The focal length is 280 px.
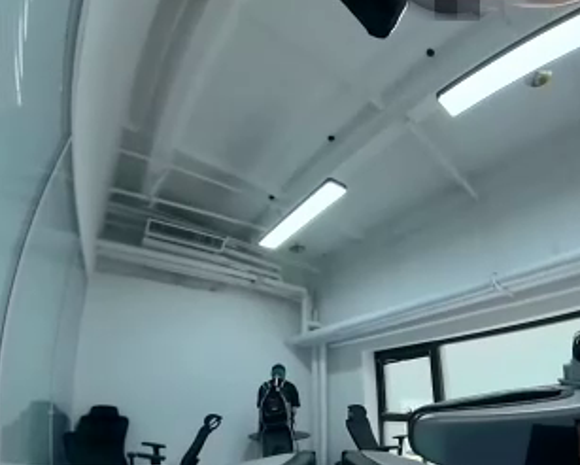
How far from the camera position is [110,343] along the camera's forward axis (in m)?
3.04

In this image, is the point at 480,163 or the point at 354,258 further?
the point at 354,258

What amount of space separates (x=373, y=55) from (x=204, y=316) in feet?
11.90

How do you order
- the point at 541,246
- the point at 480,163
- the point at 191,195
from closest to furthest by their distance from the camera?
the point at 541,246, the point at 480,163, the point at 191,195

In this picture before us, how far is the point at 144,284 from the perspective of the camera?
3.66m

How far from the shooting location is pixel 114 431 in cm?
232.7

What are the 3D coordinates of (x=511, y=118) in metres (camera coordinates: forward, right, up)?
(2.347, 2.062, 1.249)

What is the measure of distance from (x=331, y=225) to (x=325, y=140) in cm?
121.9

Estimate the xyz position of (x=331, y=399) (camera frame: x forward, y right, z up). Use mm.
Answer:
(3833, 608, -2557)

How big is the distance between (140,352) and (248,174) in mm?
2537

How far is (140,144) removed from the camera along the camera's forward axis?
121.65 inches

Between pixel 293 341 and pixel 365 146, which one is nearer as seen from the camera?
pixel 365 146

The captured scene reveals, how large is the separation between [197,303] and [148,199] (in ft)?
5.02

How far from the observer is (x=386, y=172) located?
3.14 m

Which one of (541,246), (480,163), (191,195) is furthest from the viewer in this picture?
(191,195)

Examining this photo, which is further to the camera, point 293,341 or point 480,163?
point 293,341

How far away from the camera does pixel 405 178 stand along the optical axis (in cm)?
315.2

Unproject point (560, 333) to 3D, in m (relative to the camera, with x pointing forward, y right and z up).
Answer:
(2.054, 2.791, -0.868)

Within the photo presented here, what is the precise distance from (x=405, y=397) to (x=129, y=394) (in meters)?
3.56

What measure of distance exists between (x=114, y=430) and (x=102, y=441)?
182 millimetres

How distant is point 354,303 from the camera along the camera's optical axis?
3874 millimetres

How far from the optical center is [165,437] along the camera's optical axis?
2.77 meters

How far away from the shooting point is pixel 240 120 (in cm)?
295.8
